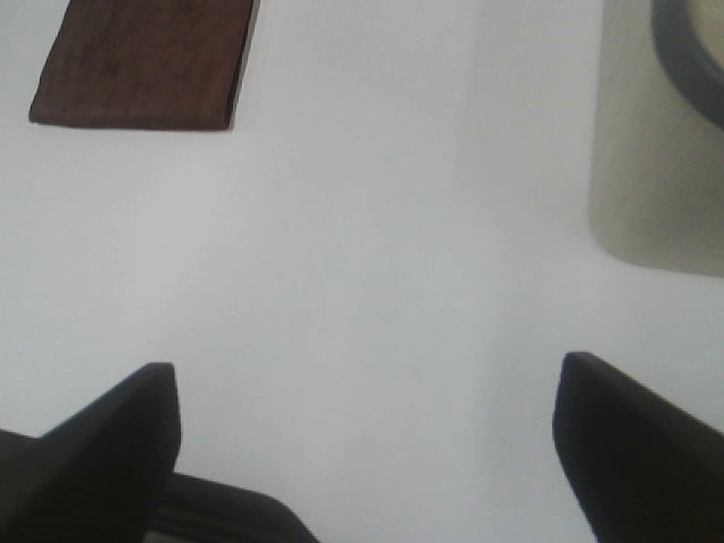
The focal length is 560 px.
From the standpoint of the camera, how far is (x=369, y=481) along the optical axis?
1.143 feet

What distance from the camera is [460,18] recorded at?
429 mm

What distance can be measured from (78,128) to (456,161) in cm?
30.2

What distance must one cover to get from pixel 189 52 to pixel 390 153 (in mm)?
185

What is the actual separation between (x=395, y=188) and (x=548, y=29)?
0.162 m

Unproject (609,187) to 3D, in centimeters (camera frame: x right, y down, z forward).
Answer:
(13.6, -3.6, 31.4)

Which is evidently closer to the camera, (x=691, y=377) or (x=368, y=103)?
(x=691, y=377)

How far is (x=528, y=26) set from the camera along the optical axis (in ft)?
1.369

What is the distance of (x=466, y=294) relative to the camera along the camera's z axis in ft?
1.210

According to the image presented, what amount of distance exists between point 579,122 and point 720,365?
0.175m

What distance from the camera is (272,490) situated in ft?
1.172

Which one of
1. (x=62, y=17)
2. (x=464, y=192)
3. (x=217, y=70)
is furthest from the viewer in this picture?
(x=62, y=17)

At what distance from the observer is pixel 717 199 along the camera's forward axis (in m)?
0.226

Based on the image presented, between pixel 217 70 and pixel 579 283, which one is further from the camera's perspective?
pixel 217 70

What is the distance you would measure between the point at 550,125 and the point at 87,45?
37.8 centimetres

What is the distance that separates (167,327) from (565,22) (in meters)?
0.358

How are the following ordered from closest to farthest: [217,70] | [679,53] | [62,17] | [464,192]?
1. [679,53]
2. [464,192]
3. [217,70]
4. [62,17]

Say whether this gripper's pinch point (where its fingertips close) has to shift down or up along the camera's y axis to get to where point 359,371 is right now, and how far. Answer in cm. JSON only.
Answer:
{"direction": "down", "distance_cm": 4.6}

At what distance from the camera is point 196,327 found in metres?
0.395

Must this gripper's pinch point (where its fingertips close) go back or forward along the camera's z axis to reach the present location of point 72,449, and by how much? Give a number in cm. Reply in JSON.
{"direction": "back", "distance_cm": 3.8}

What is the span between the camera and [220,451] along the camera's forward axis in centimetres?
36.9

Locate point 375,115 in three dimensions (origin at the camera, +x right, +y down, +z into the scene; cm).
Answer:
(0.9, -10.0, 41.7)

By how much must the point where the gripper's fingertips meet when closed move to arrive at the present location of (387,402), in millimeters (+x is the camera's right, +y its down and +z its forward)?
(16, 64, 238)

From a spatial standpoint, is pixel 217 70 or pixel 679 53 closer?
pixel 679 53

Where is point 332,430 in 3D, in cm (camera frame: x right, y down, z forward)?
(-1.9, 11.3, 36.0)

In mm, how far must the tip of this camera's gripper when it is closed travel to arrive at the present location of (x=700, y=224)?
208

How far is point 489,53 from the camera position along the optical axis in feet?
1.365
